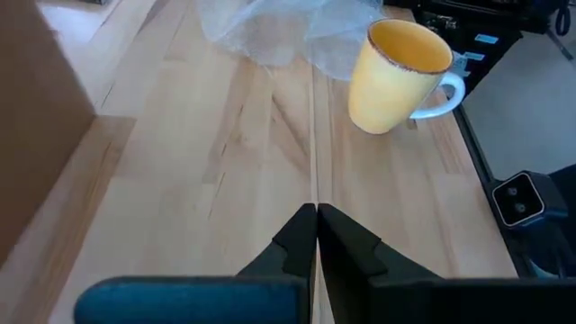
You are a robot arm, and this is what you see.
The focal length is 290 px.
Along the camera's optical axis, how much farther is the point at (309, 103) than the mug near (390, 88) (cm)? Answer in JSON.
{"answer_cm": 6.9}

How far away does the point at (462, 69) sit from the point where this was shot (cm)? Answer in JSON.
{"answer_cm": 65.0}

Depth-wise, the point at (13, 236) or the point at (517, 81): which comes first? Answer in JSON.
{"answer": "point at (13, 236)"}

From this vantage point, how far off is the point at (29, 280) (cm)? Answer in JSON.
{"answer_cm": 20.6}

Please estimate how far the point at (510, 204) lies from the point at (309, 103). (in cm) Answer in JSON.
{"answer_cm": 24.0}

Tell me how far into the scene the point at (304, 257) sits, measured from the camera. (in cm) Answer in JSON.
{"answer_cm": 6.5}

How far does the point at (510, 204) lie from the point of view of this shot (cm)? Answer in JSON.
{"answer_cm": 29.0}

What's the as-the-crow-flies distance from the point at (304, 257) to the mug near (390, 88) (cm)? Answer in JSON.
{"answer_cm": 26.2}

